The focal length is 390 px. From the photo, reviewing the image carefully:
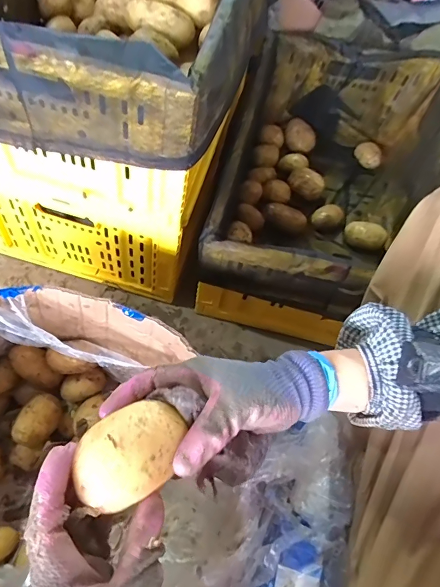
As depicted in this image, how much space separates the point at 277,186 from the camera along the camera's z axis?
0.928 m

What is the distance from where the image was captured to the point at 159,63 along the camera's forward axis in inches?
16.47

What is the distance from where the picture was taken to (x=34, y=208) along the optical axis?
24.83 inches

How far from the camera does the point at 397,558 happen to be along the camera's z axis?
12.92 inches

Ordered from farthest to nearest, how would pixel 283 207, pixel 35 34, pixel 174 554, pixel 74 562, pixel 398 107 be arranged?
pixel 398 107 → pixel 283 207 → pixel 174 554 → pixel 35 34 → pixel 74 562

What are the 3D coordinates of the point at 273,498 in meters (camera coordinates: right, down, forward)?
(0.049, 0.204, 0.379)

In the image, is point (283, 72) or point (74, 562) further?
point (283, 72)

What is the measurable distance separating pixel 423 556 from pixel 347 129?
0.948 meters

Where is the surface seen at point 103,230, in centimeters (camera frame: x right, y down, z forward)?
(-20.6, -10.3, 65.1)

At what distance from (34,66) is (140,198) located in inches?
7.93

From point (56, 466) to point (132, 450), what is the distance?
1.89 inches

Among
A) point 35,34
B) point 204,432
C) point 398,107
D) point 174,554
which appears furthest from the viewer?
point 398,107

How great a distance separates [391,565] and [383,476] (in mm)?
69

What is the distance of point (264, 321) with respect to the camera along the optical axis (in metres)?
0.766

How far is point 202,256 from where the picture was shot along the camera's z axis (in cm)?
62.5

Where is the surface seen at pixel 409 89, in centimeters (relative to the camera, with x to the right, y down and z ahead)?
(39.6, -43.7, 97.0)

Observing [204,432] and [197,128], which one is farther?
[197,128]

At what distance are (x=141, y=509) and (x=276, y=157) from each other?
0.896 m

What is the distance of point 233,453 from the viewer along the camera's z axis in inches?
11.37

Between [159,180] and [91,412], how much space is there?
349mm

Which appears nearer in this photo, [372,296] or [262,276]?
[372,296]

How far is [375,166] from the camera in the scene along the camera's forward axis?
105.0 centimetres

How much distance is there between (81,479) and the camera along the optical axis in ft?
0.728
